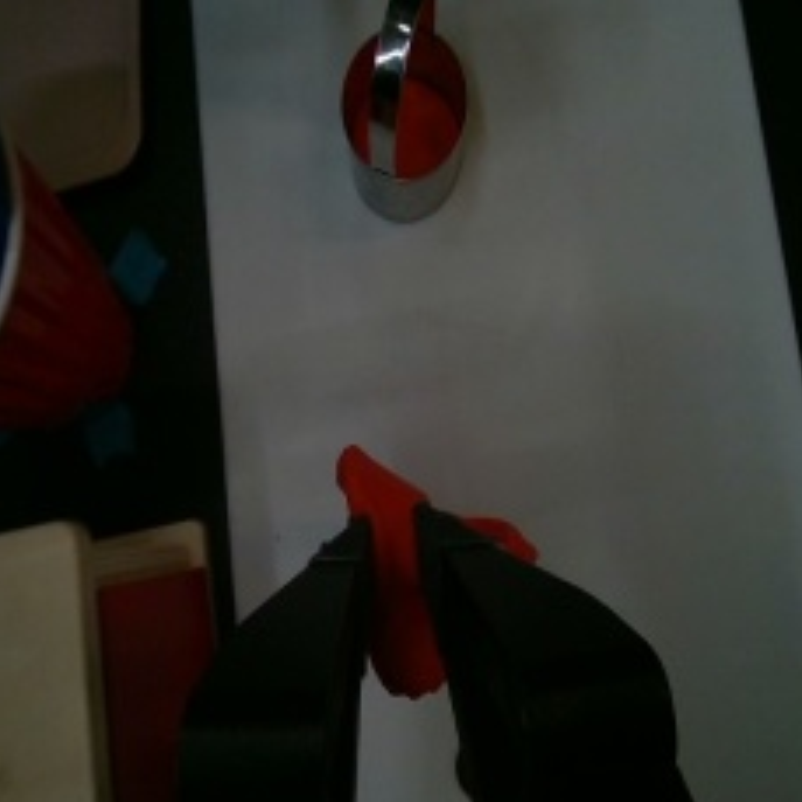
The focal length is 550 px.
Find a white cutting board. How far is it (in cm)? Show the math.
Location: (593, 348)
Endpoints: (227, 429), (800, 389)
Size in pixels = √((800 − 227)² + (429 − 389)²) = 574 px
Real size ≈ 29.3 cm
Depth = focal length × real size / size in pixels = 550 × 29.3 / 574 = 28.1 cm
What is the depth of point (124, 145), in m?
0.312
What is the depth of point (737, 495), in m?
0.268
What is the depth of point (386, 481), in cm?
13.6
